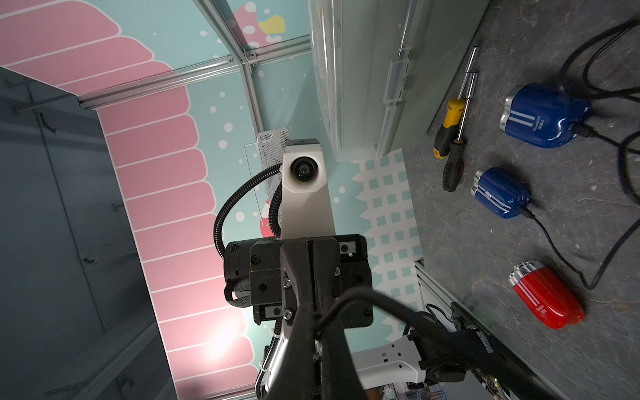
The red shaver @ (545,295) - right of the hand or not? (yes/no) yes
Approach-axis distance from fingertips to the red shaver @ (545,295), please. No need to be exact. ~13 cm
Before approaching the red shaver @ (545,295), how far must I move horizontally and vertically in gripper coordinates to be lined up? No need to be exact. right 28 cm; down 14 cm
